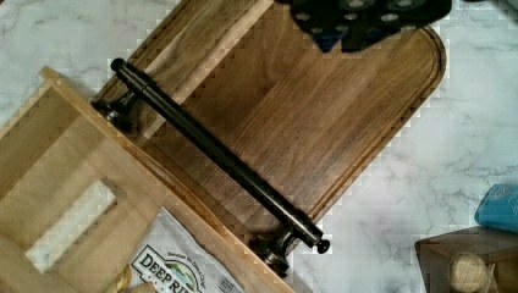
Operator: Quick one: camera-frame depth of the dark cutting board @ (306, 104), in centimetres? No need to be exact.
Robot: 46 cm
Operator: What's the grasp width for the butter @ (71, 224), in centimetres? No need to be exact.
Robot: 3 cm
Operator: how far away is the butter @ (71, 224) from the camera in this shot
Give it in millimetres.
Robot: 422 mm
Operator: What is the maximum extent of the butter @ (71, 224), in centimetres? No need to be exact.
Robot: 12 cm
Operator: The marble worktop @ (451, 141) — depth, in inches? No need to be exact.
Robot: 18 in
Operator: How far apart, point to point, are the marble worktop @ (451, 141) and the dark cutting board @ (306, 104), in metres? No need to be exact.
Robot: 0.18 m
